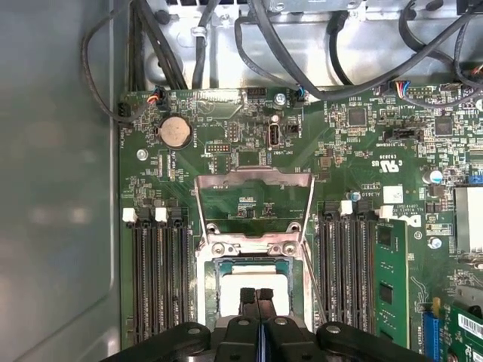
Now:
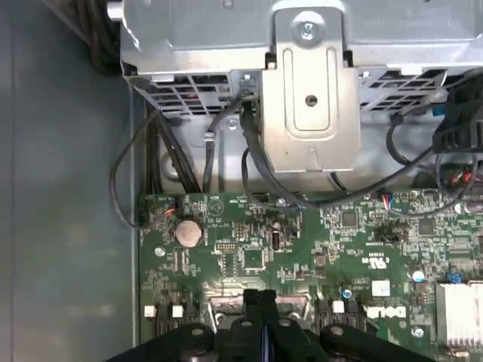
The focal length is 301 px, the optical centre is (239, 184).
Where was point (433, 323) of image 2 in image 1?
[452, 233]
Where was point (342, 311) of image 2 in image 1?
[350, 212]
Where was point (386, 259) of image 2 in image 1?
[398, 162]
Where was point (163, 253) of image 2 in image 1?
[146, 157]
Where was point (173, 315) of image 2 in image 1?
[156, 219]
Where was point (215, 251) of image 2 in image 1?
[205, 154]
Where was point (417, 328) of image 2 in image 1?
[434, 239]
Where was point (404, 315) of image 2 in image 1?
[419, 225]
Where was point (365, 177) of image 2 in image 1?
[373, 74]
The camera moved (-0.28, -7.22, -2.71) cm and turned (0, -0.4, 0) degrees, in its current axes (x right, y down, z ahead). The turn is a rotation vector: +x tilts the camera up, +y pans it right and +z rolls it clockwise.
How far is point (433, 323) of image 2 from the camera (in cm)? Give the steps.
Same point in image 1: (452, 233)
Lens distortion: small
With the camera's turn undone = (452, 233) rotated by (0, 0.4, 0) degrees = (455, 233)
Parallax in y = 233 − 323 = -90 px
Pixels from centre = 233 − 184 = 49 px
Depth = (focal length × move down − pixels from centre × move ahead) / parallax = (301 × (-7.22) − 49 × (-2.71)) / (-90) = (-2173.22 − (-132.79)) / (-90) = -2040.43 / (-90) = 22.7 cm
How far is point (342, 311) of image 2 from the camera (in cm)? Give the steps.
Same point in image 1: (350, 212)
Lens distortion: small
With the camera's turn undone = (350, 212) rotated by (0, 0.4, 0) degrees = (352, 212)
Parallax in y = 212 − 311 = -99 px
Pixels from centre = 212 − 184 = 28 px
Depth = (focal length × move down − pixels from centre × move ahead) / parallax = (301 × (-7.22) − 28 × (-2.71)) / (-99) = (-2173.22 − (-75.88)) / (-99) = -2097.34 / (-99) = 21.2 cm
